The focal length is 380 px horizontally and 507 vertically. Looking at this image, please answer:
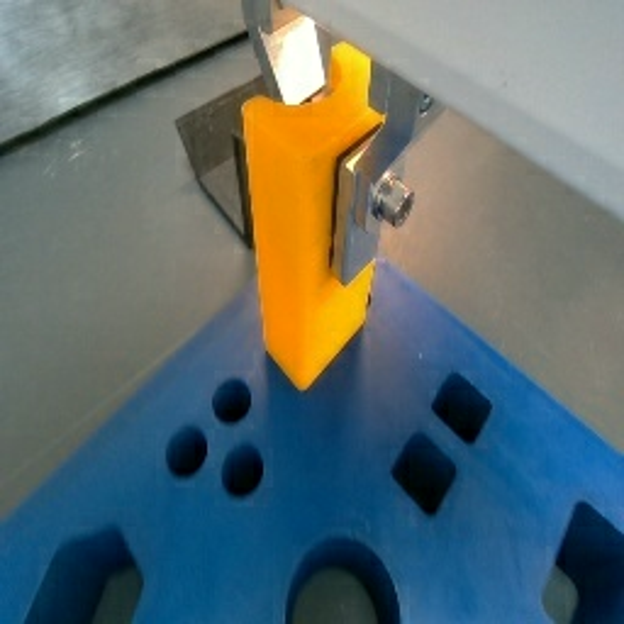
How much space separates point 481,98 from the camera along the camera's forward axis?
0.070 metres

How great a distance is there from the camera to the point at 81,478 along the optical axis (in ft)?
0.541

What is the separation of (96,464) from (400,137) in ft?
0.525

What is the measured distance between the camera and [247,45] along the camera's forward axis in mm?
456

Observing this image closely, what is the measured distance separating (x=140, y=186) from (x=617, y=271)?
0.392 metres

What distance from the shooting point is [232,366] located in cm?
19.1

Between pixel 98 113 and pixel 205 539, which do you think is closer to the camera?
pixel 205 539

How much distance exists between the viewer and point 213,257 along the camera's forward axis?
0.295 m

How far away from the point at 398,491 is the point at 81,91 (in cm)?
40.4

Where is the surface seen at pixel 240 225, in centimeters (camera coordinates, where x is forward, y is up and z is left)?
(30.4, 5.3, 5.1)

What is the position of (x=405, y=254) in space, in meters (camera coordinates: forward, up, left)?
(0.297, 0.035, -0.079)

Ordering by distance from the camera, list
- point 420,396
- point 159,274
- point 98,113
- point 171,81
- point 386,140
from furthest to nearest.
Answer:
1. point 171,81
2. point 98,113
3. point 159,274
4. point 420,396
5. point 386,140

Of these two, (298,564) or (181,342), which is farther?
(181,342)

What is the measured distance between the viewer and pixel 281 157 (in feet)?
0.376

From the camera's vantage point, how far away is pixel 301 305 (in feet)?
0.484

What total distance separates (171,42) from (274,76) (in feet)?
1.209

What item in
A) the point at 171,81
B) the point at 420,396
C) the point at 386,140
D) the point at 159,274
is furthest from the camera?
the point at 171,81

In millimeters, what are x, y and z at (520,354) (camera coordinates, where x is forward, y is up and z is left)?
(254, -20, -145)

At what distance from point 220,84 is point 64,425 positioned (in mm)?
308

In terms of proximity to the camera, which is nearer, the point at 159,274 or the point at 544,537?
the point at 544,537

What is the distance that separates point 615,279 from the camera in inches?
11.22

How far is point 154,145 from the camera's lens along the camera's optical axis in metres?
0.363

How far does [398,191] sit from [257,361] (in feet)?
0.343
